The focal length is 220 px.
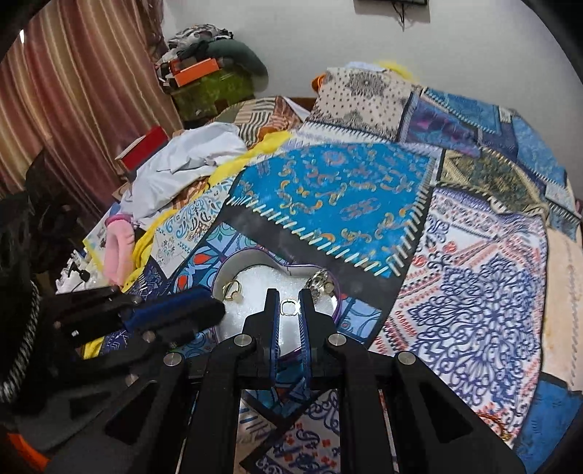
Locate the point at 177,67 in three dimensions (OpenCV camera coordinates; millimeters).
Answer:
(-708, -1161, 1042)

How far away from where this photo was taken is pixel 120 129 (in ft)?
3.853

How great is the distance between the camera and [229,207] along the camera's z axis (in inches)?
10.67

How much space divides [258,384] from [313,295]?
0.104 metres

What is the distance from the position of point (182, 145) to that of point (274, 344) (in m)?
0.830

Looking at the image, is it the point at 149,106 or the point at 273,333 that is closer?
the point at 273,333

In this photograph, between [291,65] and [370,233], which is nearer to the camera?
[370,233]

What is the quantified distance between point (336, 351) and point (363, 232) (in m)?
0.162

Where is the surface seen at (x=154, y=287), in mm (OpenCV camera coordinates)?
(-176, 63, 266)

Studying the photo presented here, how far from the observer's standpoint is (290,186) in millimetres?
253

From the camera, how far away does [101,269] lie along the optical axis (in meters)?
0.558

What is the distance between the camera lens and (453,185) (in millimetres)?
234

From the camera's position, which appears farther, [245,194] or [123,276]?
[123,276]

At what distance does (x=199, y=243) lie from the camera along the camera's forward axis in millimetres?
245

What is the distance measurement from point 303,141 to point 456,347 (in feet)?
1.566

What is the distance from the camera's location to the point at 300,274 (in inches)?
7.13

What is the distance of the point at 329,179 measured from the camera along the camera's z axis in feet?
0.864

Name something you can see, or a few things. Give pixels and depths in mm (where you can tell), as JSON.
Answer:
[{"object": "ring", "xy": [289, 307]}, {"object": "bedspread", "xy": [473, 291], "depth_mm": 124}]
